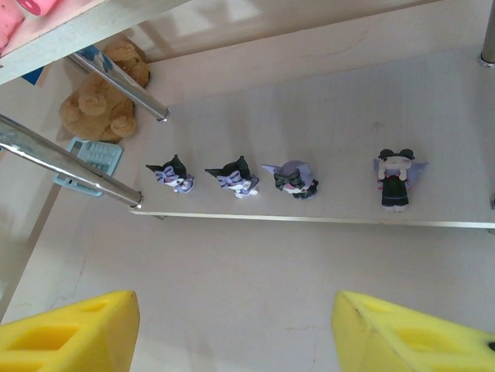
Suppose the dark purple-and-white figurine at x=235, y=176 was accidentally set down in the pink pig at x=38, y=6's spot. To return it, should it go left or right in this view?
right

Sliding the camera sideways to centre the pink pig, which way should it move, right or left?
left

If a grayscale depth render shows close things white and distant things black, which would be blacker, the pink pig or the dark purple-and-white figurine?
the dark purple-and-white figurine

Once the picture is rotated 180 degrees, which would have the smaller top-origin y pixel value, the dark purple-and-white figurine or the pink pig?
the dark purple-and-white figurine

